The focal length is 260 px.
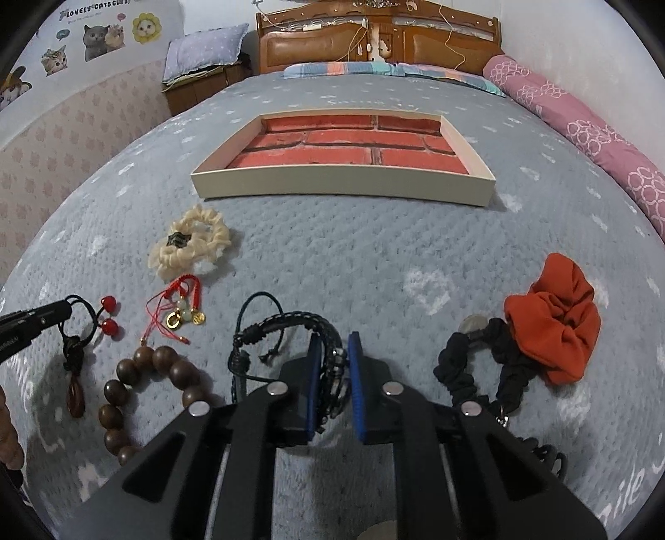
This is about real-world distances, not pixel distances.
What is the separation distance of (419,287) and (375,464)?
119 millimetres

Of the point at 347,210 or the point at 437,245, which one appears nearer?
the point at 437,245

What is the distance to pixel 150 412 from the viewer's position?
0.379 feet

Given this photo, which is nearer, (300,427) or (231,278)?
(300,427)

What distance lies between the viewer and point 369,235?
209 mm

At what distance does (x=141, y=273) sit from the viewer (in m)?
0.20

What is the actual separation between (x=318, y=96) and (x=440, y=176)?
0.62 metres

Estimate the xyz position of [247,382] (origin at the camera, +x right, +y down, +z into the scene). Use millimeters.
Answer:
(-50, 64, 134)

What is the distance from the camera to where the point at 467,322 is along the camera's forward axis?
0.453 feet

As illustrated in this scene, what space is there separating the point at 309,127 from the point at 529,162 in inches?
15.69

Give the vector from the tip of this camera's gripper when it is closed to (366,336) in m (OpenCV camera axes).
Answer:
(0.019, 0.002, 0.023)

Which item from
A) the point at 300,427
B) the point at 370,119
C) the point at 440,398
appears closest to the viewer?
the point at 300,427

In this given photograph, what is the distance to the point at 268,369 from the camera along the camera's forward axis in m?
0.14

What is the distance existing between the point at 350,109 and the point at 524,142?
0.40m

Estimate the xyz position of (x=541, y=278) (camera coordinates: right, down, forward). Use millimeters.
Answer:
(142, 4, 132)

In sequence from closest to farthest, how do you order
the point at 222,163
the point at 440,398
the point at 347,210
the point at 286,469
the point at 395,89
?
the point at 286,469 < the point at 440,398 < the point at 347,210 < the point at 222,163 < the point at 395,89

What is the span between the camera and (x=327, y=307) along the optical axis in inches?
6.57

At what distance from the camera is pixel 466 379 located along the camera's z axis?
115mm

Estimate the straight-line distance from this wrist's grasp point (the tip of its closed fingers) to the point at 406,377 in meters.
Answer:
0.05

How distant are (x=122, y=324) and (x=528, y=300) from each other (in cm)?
30.2

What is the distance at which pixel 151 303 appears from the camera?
174 mm

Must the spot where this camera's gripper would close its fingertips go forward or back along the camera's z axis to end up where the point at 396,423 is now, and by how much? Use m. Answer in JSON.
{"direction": "back", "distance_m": 0.065}

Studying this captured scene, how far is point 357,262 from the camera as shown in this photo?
7.52 inches

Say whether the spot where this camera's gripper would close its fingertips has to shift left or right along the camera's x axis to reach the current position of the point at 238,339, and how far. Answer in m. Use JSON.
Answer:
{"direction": "left", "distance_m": 0.049}

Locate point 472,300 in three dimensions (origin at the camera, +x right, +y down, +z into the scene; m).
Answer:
(0.099, 0.020, 0.163)

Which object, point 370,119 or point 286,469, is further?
point 370,119

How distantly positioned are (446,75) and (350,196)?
1414mm
